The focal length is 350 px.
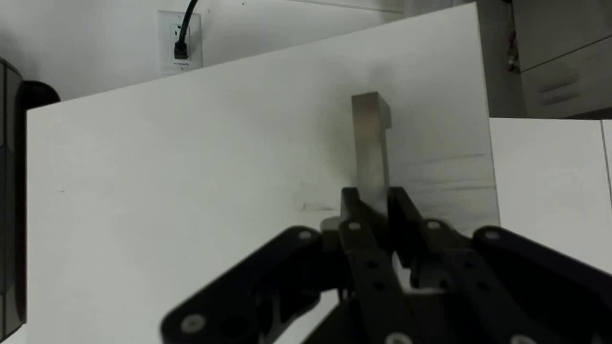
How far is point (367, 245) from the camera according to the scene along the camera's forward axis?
113mm

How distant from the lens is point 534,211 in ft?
1.700

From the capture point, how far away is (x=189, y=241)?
0.219m

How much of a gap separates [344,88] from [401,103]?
0.106ft

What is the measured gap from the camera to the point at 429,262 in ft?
0.356

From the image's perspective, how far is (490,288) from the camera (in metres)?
0.088

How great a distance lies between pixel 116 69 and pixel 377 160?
24.16 inches

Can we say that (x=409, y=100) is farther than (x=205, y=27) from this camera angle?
No

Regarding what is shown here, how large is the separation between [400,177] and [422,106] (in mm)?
39

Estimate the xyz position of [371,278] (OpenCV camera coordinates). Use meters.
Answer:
(0.016, 0.027, 0.092)

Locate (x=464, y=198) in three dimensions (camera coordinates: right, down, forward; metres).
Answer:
(0.078, 0.012, 0.176)

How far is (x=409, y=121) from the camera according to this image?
18.5cm

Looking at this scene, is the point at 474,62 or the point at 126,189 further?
the point at 126,189

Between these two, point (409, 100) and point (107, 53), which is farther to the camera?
point (107, 53)

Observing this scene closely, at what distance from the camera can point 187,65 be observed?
2.106 ft

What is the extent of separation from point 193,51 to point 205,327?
643mm

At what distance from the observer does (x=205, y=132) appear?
0.719 feet
